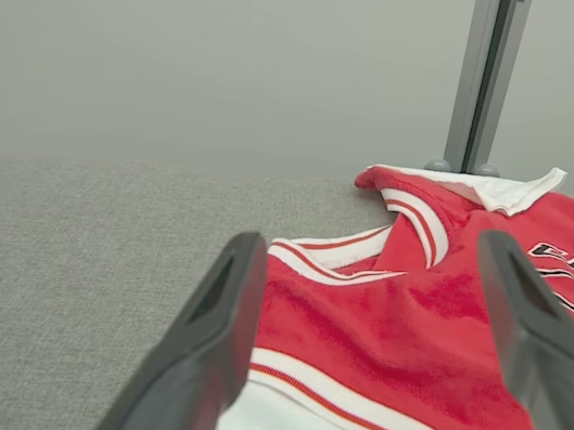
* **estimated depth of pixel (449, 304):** 25 cm
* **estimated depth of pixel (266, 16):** 67 cm
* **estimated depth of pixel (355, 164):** 76 cm
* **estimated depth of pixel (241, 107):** 74 cm
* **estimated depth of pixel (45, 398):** 24 cm
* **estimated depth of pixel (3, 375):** 25 cm
